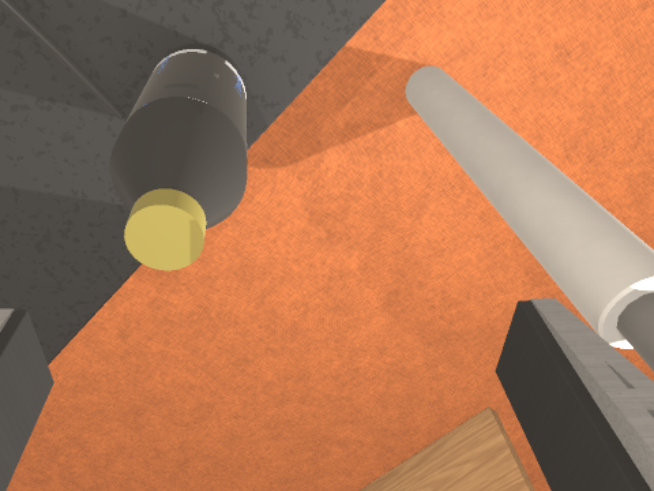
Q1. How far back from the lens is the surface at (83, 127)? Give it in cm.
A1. 34.8 centimeters

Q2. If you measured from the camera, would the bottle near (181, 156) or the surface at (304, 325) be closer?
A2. The bottle near (181, 156)

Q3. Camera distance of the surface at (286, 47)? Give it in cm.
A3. 33.9 centimeters

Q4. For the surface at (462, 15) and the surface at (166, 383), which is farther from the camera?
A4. The surface at (166, 383)

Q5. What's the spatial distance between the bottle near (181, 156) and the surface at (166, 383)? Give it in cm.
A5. 136.5 centimeters

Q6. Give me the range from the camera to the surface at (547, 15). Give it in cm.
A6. 102.8 centimeters

